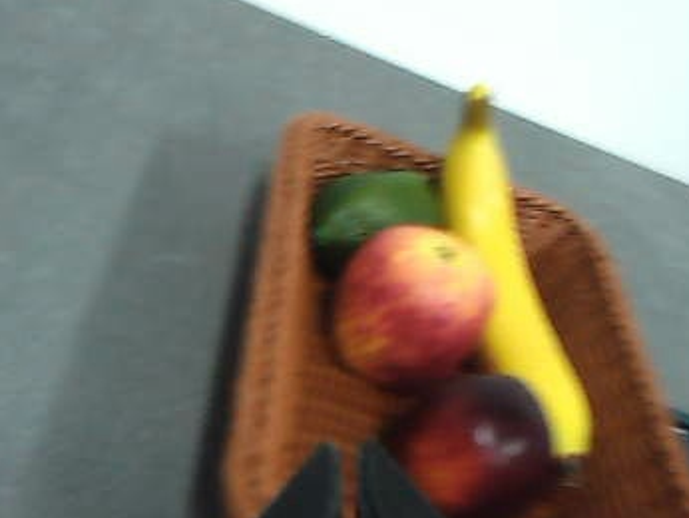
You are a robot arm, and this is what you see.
Question: If the plum were pushed a little toward the left edge of the frame, would it get farther from the centre?
Answer: No

Question: If the plum drifted to the right in the image, would it gain clearance from the green fruit at (373, 214)?
Answer: Yes

